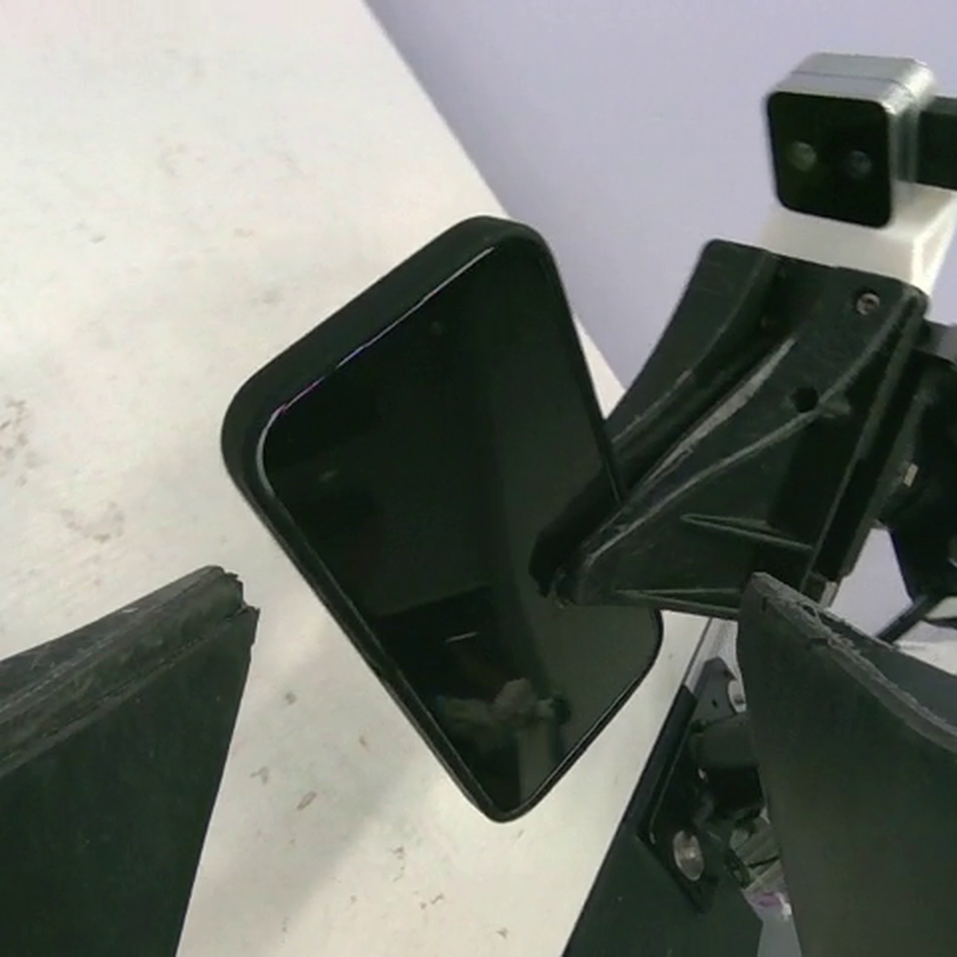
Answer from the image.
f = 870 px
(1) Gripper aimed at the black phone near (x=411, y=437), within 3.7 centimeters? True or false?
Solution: True
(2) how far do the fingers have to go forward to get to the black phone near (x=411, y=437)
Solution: Measured along the approach axis, the fingertips are short of the black phone near (x=411, y=437) by 0.025 meters.
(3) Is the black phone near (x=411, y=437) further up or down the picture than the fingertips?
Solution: The black phone near (x=411, y=437) is further up in the picture.
